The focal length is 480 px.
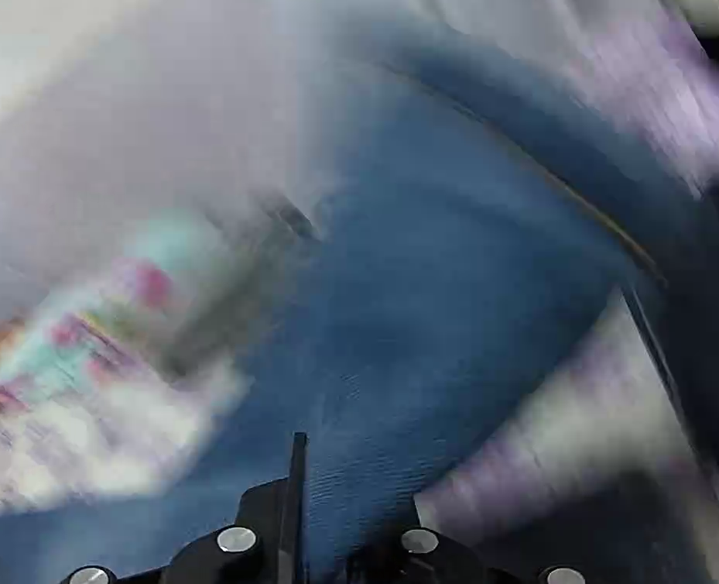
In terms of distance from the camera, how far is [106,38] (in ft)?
2.649

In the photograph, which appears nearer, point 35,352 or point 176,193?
point 35,352

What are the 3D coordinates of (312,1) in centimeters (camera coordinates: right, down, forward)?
(-7.4, -52.3, 74.0)

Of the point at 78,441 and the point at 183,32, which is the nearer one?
the point at 78,441

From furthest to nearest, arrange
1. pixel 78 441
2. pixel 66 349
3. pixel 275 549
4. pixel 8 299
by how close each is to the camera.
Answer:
1. pixel 8 299
2. pixel 66 349
3. pixel 78 441
4. pixel 275 549

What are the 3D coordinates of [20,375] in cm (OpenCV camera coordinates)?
(-61.3, 14.2, 69.6)

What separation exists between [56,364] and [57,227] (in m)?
0.482

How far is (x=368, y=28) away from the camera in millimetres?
744

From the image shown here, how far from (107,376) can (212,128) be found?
0.528 m

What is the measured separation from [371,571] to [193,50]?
0.968 meters

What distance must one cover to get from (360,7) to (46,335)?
771mm

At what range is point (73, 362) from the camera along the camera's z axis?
0.649 metres

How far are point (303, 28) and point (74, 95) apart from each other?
53.1 centimetres

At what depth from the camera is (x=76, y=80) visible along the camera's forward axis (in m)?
0.839

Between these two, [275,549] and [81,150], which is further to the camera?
[81,150]

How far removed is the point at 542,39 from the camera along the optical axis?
0.706 meters

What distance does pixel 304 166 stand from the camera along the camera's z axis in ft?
2.901

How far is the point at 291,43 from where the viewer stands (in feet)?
2.570

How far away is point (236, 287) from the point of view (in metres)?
0.503

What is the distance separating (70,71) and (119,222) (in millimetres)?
378

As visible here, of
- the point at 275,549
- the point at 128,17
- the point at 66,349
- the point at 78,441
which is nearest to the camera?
the point at 275,549

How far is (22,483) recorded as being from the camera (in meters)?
0.420

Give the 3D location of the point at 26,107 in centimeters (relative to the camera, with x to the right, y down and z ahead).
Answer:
(-76.2, -45.1, 85.3)
